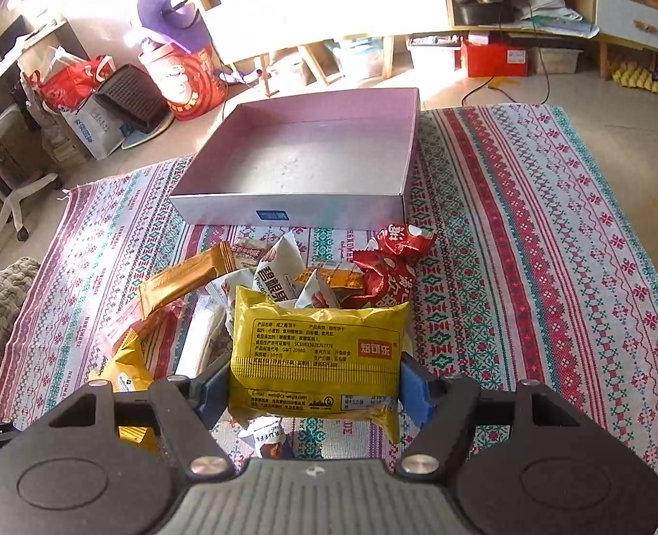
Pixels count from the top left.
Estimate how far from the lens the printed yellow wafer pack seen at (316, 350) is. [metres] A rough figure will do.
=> ~0.12 m.
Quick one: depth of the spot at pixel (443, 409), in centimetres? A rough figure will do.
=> ~8 cm.
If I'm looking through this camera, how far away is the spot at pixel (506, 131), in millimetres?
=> ~376 mm.
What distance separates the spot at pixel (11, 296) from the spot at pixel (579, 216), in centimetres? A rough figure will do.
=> ~79 cm.
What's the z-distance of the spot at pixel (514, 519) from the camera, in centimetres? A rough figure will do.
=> ~4 cm.
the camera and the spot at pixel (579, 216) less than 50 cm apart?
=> Yes.
